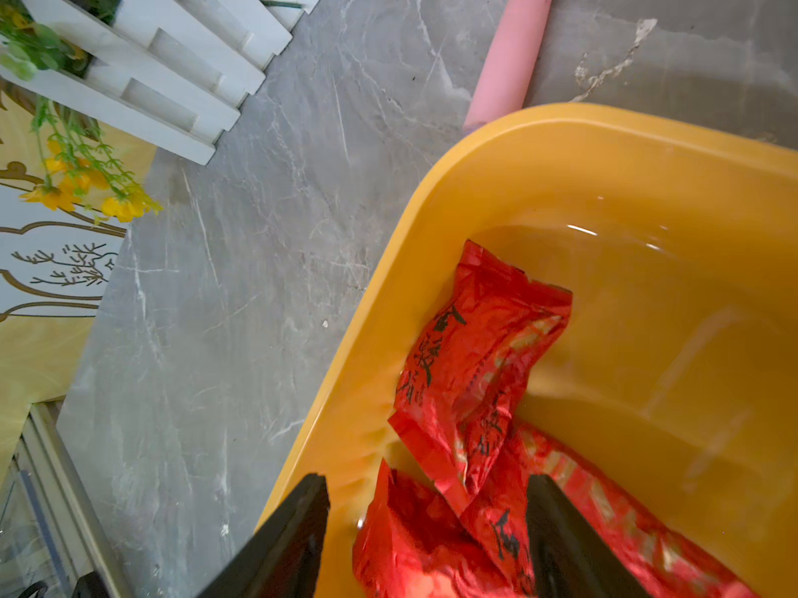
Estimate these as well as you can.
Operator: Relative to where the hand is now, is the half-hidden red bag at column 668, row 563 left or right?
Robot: right
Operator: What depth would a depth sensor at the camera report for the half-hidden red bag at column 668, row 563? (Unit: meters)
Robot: 0.104 metres
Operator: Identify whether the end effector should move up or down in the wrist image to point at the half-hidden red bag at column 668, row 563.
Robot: down
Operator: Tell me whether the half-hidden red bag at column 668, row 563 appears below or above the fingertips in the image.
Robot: below
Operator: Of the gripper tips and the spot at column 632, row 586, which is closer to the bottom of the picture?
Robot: the spot at column 632, row 586
